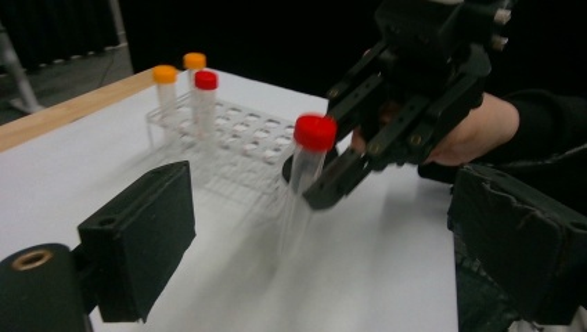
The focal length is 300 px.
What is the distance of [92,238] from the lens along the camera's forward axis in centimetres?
6.4

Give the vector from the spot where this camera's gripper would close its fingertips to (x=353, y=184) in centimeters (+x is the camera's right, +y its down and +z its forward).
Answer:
(2.5, 0.4, 6.2)

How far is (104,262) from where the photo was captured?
67 millimetres

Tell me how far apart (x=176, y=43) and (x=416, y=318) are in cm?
138.8

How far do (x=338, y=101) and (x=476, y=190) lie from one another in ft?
0.451

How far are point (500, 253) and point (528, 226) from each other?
11 mm

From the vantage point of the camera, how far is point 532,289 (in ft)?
0.206

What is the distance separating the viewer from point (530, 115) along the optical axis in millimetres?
250

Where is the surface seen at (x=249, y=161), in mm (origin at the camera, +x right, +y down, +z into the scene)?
(-39, -4, 278)

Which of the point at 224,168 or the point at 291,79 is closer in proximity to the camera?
the point at 224,168

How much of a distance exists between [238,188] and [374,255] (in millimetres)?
158

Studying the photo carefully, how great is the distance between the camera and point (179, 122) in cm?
30.5

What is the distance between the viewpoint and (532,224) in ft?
0.205

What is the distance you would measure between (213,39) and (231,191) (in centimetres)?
102.9

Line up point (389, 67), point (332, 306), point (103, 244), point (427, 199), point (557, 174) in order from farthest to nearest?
point (427, 199) > point (557, 174) > point (332, 306) > point (389, 67) > point (103, 244)

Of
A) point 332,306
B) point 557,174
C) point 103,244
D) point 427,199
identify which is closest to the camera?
point 103,244

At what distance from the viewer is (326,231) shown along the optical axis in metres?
0.303

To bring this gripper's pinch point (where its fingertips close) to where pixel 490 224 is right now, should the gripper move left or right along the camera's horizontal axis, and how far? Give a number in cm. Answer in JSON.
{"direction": "right", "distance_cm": 3.8}

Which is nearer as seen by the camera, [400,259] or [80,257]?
[80,257]

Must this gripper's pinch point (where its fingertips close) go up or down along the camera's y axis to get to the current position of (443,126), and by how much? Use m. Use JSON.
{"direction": "up", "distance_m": 0.029}

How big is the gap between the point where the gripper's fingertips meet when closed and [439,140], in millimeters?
98

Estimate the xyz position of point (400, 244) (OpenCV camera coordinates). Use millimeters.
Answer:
(109, 79, 302)

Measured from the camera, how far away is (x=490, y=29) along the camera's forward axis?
15.8cm

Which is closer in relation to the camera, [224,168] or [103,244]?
[103,244]

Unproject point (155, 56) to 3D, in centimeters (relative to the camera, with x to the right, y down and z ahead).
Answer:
(-63.2, -50.9, 138.0)

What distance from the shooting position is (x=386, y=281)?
0.266 metres

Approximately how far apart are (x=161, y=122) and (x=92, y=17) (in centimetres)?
230.3
